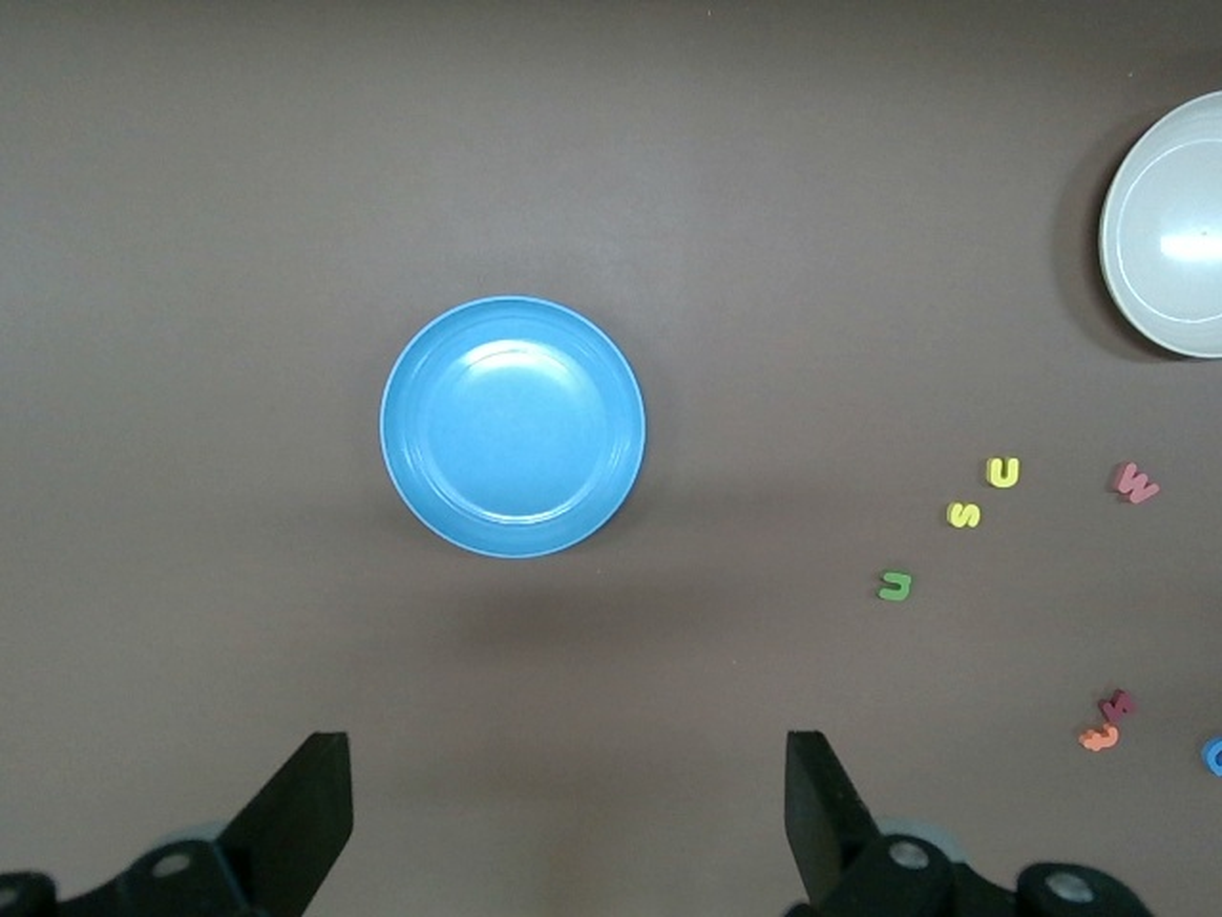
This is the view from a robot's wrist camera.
Input: Does a 100mm opening suffice to grasp the blue plate across its width? Return a boolean.
Output: false
Input: Tell me how far into the scene the blue plate sits, measured from the camera.
Output: 572mm
